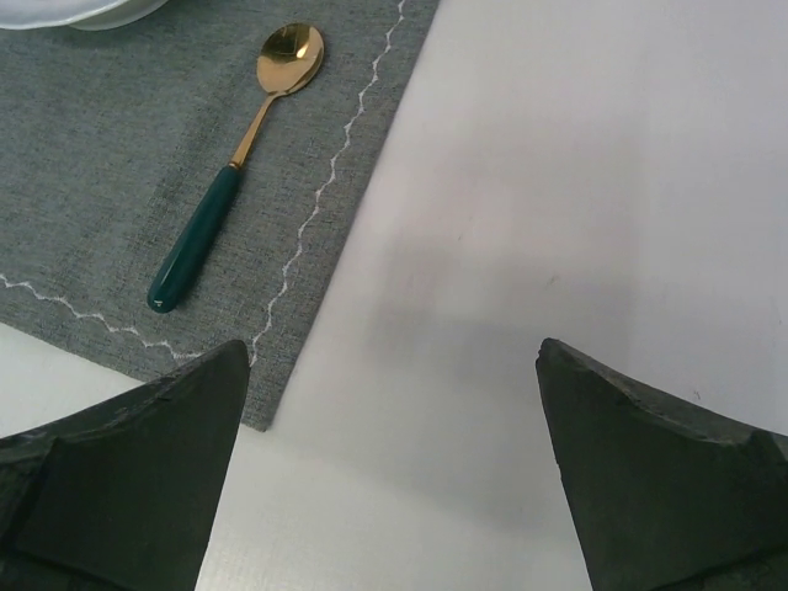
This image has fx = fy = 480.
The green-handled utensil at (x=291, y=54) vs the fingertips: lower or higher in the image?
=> In the image, the green-handled utensil at (x=291, y=54) appears higher than the fingertips.
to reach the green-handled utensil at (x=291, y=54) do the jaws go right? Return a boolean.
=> False
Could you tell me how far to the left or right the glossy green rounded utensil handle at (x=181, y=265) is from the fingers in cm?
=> 10.4 cm left.
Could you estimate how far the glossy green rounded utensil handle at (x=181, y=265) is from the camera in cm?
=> Roughly 23.5 cm from the viewpoint.
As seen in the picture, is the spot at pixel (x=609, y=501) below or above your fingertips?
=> The spot at pixel (x=609, y=501) appears below the fingertips in the picture.
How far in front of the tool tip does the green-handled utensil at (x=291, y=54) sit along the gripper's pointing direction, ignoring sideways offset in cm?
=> The green-handled utensil at (x=291, y=54): 19.4 cm.
